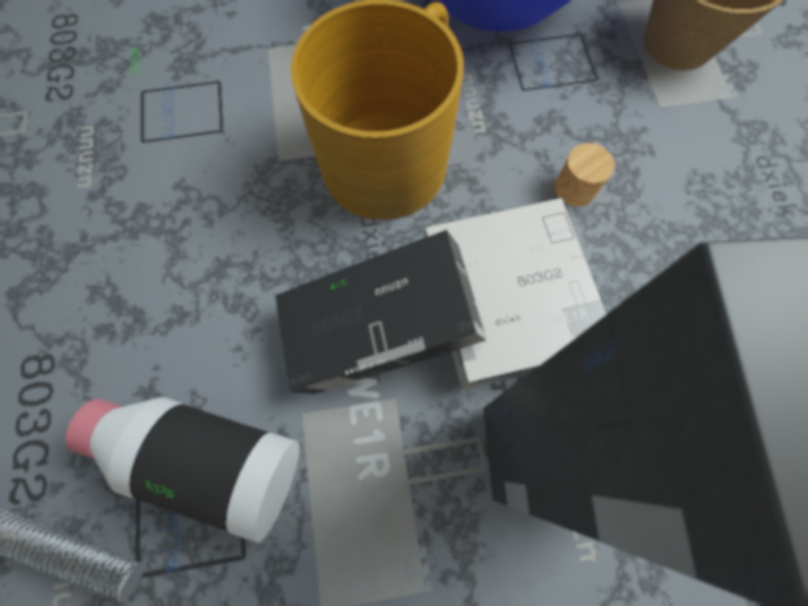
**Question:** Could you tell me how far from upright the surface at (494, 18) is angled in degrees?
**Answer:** 33 deg

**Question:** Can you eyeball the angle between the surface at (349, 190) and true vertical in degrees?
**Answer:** 2 deg

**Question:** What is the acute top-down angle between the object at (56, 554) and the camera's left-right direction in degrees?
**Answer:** 18 deg

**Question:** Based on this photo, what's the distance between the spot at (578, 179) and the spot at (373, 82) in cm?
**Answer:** 15.6 cm

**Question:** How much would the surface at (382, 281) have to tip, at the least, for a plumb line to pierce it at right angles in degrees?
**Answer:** 21 deg

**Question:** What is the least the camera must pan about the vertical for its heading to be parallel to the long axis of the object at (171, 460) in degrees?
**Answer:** 72 deg

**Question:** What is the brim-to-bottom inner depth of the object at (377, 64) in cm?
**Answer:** 9.1 cm

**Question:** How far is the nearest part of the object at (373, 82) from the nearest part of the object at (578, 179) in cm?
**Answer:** 7.8 cm

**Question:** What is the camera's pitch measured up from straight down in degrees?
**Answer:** 19 deg

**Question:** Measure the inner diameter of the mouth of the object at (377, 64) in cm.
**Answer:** 8.9 cm

